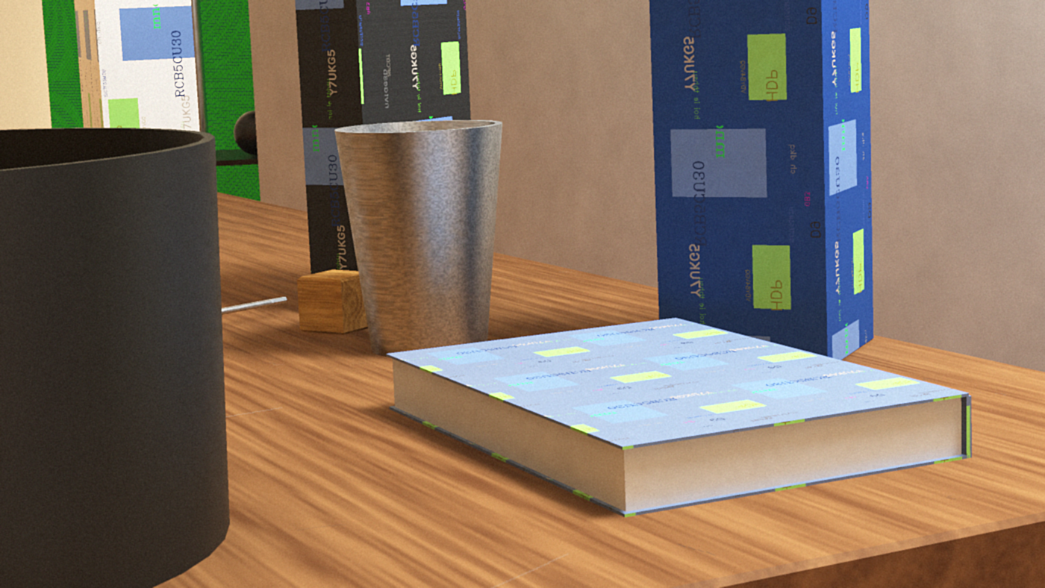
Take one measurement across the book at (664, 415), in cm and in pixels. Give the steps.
True size ≈ 16.0 cm
Endpoints: (460, 441), (929, 382)
Size in pixels = √((929 − 460)² + (441 − 382)²) = 473 px
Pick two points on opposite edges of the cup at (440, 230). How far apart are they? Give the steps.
True size ≈ 6.2 cm
Endpoints: (353, 243), (495, 222)
Size in pixels = √((495 − 353)² + (243 − 222)²) = 144 px
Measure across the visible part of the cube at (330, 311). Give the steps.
True size ≈ 2.9 cm
Endpoints: (324, 272), (334, 333)
Size in pixels = √((334 − 324)² + (333 − 272)²) = 62 px
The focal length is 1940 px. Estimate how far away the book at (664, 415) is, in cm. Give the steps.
Depth = focal length × true size ÷ size in pixels = 1940 × 16.0 ÷ 473 = 65.6 cm
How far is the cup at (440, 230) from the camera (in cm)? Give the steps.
Depth = focal length × true size ÷ size in pixels = 1940 × 6.2 ÷ 144 = 83.5 cm
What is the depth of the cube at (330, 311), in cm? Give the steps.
Depth = focal length × true size ÷ size in pixels = 1940 × 2.9 ÷ 62 = 90.7 cm
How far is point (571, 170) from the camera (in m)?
1.662
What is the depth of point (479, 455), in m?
0.650
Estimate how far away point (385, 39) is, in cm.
94.3
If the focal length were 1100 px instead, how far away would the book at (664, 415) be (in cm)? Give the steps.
Depth = focal length × true size ÷ size in pixels = 1100 × 16.0 ÷ 473 = 37.2 cm
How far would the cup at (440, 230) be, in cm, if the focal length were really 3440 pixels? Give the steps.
Depth = focal length × true size ÷ size in pixels = 3440 × 6.2 ÷ 144 = 148.1 cm
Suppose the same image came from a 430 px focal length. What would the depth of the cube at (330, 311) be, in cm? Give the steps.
Depth = focal length × true size ÷ size in pixels = 430 × 2.9 ÷ 62 = 20.1 cm
